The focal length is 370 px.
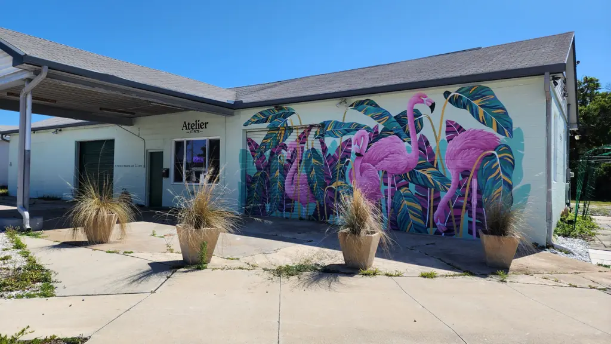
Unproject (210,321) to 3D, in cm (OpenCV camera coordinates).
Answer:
(-98, 154, 382)

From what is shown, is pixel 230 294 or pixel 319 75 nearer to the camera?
pixel 230 294

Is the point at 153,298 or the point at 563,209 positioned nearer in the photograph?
the point at 153,298

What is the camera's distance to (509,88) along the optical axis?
26.6 feet

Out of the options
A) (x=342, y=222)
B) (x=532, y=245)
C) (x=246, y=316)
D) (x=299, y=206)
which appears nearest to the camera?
(x=246, y=316)

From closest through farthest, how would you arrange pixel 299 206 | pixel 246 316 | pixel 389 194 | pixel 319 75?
1. pixel 246 316
2. pixel 389 194
3. pixel 299 206
4. pixel 319 75

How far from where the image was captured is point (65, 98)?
11.8 m

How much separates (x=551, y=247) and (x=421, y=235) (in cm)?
260

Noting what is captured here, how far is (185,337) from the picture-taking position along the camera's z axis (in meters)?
3.46

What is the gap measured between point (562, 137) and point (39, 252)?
14.3m

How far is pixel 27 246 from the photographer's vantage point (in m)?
6.92

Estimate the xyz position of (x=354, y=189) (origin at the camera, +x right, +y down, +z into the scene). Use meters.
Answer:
(0.79, 0.28, 5.96)

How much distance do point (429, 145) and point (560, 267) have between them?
12.3ft

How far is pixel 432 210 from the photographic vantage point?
29.3 ft

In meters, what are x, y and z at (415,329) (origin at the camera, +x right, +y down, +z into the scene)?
(1.09, 1.57, 3.69)

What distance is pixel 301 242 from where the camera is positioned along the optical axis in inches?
309

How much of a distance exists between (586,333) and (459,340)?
135 centimetres

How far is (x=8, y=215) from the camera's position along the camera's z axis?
10945 millimetres

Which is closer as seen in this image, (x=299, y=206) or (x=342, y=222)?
(x=342, y=222)

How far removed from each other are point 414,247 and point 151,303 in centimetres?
515

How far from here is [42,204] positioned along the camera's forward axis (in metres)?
15.1

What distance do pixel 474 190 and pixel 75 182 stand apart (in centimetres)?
1715

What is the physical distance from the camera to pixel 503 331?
12.1 feet
